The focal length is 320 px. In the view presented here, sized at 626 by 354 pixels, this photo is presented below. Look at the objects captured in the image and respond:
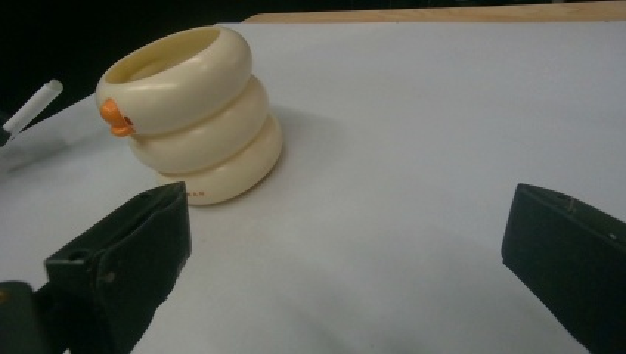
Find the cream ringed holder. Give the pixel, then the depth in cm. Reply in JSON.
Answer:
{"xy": [194, 111], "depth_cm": 18.2}

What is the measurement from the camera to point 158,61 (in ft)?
0.77

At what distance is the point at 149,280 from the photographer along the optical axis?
0.07 meters

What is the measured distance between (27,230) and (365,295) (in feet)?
0.99

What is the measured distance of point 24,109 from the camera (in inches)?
12.20

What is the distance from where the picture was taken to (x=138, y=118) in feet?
0.58

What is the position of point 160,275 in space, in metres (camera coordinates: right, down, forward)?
(-0.036, 0.023, 0.075)

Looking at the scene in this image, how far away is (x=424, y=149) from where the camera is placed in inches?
8.83

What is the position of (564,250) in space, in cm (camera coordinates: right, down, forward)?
(5.2, 1.5, 6.6)

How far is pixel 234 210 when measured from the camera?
23.0cm

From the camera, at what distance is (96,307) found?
57 millimetres

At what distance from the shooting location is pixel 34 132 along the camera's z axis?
45.9 cm

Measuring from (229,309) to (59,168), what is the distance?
30.1 centimetres

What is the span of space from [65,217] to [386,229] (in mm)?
275

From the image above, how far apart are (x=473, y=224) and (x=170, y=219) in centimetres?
15.4

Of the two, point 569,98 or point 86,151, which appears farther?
point 86,151

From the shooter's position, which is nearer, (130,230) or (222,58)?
(130,230)

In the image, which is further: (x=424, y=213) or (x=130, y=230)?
(x=424, y=213)
